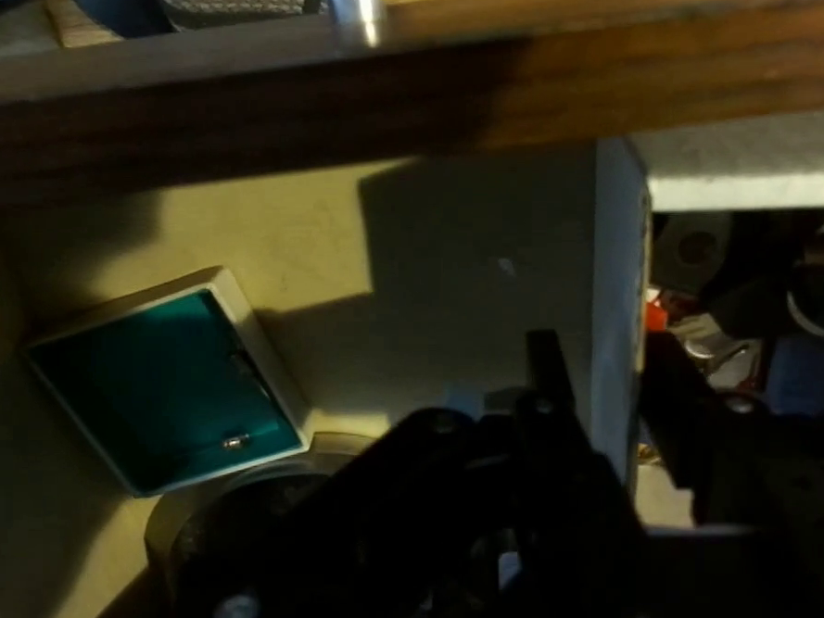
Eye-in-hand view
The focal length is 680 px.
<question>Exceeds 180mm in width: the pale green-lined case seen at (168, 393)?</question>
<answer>no</answer>
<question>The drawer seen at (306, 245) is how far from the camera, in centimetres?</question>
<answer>approximately 22cm</answer>
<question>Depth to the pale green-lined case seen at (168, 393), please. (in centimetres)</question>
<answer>approximately 24cm</answer>
